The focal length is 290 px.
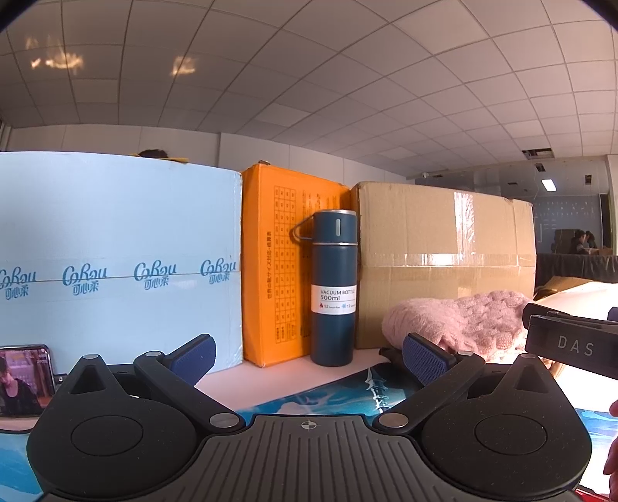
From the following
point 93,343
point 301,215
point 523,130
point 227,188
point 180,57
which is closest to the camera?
point 93,343

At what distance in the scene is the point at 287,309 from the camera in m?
0.410

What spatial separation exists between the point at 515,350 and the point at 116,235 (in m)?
0.469

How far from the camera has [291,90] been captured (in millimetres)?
2725

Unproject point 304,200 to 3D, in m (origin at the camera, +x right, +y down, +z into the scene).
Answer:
(-0.009, -0.099, 0.429)

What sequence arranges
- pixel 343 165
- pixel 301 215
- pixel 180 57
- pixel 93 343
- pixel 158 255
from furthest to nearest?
pixel 343 165
pixel 180 57
pixel 301 215
pixel 158 255
pixel 93 343

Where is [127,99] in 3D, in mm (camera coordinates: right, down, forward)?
(-2090, -1901, 2387)

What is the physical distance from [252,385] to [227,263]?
0.525ft

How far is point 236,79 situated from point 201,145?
1513mm

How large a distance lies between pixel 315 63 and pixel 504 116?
240.5cm

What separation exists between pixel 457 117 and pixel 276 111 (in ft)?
7.536

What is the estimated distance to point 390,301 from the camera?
45.9 cm

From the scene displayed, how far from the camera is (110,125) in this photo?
2.871 m

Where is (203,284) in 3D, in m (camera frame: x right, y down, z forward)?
(-0.134, 0.024, 0.343)

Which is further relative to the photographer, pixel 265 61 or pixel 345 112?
pixel 345 112

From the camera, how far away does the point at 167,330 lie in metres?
0.307

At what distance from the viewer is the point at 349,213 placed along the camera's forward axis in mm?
387

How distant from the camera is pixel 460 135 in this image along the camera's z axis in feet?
11.326

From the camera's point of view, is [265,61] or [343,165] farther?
[343,165]

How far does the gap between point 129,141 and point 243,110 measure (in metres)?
1.634

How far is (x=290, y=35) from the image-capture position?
5.827 feet

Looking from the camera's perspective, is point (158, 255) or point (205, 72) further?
point (205, 72)

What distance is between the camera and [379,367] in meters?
0.375
